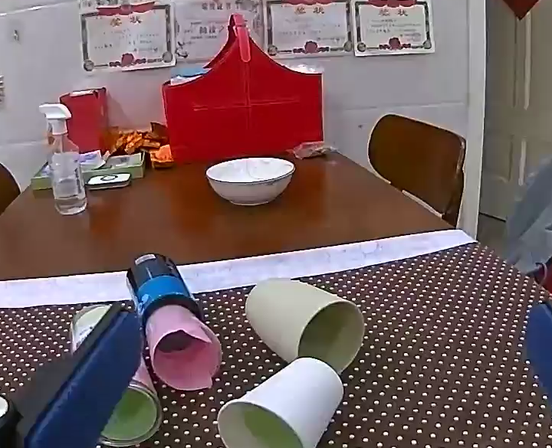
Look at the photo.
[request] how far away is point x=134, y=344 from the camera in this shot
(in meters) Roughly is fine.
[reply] 0.11 m.
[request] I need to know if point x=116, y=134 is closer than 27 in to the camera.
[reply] No.
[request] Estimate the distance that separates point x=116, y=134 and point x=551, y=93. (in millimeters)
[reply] 1986 mm.
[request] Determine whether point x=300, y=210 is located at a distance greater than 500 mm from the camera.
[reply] Yes.
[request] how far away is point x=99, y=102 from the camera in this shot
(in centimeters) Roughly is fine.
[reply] 120 cm.
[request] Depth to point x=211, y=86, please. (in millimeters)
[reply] 1138 mm.
